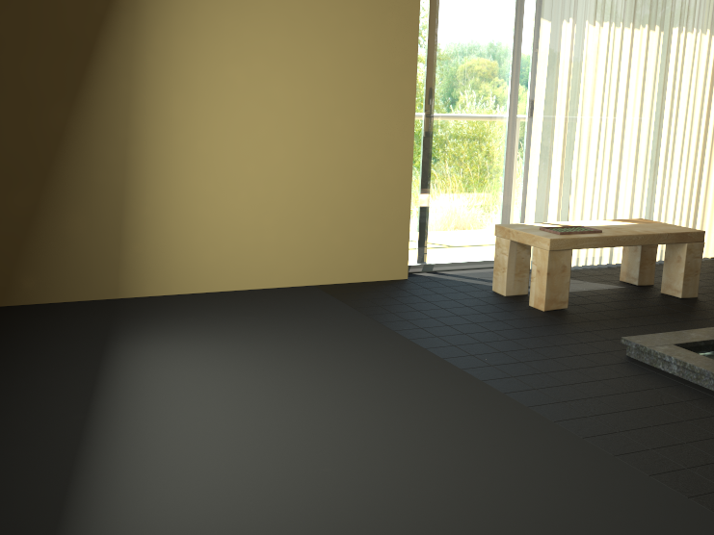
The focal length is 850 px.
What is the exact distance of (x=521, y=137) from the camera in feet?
18.8

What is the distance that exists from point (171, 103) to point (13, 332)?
1449mm

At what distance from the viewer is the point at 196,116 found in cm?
459

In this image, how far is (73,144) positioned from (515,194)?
2927mm

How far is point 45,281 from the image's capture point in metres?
4.42

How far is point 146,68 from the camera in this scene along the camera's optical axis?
4425 millimetres

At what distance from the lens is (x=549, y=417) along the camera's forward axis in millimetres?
3110

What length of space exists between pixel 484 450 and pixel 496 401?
48cm

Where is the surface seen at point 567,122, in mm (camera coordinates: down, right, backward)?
(-942, 1364, -5571)

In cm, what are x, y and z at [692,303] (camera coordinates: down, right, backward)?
(21, 193, -496)

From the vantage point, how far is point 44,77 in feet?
13.9

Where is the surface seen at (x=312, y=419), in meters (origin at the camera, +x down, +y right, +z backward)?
(0.53, -0.16, -3.01)

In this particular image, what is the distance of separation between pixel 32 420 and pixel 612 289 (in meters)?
3.58

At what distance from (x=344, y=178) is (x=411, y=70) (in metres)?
0.76

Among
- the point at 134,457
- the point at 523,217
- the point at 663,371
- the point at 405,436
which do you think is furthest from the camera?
the point at 523,217

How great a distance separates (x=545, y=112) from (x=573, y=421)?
292 cm

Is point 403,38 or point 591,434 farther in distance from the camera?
point 403,38

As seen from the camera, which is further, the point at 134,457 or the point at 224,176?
the point at 224,176

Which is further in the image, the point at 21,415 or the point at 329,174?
the point at 329,174

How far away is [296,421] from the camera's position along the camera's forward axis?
2977 millimetres

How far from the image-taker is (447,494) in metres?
2.48

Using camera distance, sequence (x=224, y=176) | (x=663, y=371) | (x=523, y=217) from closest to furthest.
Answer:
(x=663, y=371) < (x=224, y=176) < (x=523, y=217)

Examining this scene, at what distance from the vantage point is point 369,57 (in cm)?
494
